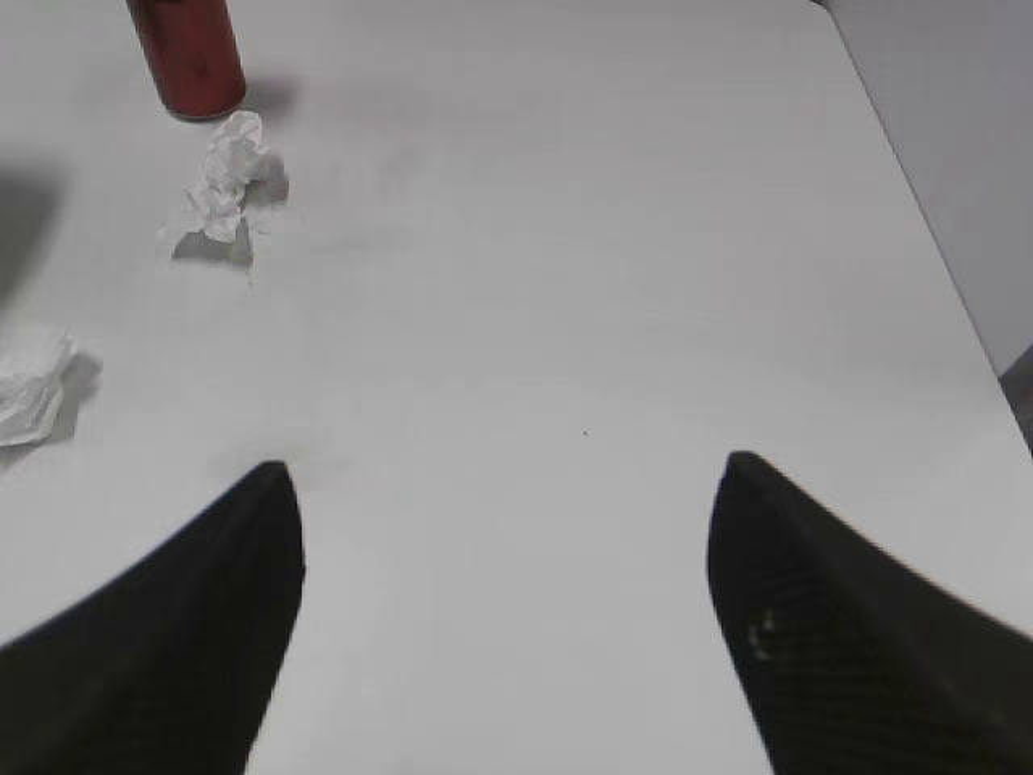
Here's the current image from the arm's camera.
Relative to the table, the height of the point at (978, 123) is 62 millimeters.
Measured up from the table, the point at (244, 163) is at 26 millimeters.
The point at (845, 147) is 0 millimeters above the table.
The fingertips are 216 millimeters off the table.
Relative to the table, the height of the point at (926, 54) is 55 millimeters.
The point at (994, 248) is 31 millimeters above the table.
